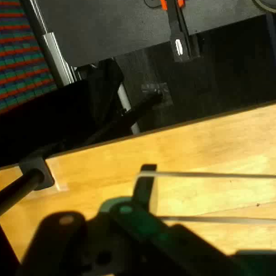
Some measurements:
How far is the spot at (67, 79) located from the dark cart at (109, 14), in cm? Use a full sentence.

A string stretched from the spot at (67, 79) to the dark cart at (109, 14) would measure 96.3 centimeters.

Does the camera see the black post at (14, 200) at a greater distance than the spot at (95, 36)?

no

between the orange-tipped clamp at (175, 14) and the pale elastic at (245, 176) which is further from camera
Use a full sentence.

Of the orange-tipped clamp at (175, 14) and the pale elastic at (245, 176), the one farther from the camera is the orange-tipped clamp.

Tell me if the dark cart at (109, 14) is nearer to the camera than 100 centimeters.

yes

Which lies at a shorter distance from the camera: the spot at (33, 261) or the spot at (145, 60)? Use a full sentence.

Weighing the spot at (33, 261) against the spot at (145, 60) for camera distance, the nearer is the spot at (33, 261).

